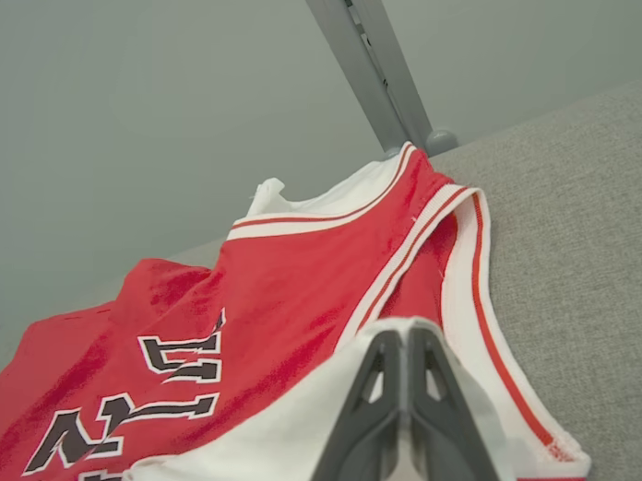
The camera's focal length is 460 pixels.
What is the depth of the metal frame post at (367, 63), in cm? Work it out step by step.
Actual span ≈ 7.2 cm
Opposite edges: (345, 76), (399, 47)
Span in the image = √((399 − 345)² + (76 − 47)²) = 61 px
Depth = focal length × actual span ÷ span in the image = 460 × 7.2 ÷ 61 = 54.3 cm
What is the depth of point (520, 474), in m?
0.130
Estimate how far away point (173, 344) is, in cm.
25.6
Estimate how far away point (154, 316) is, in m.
0.271
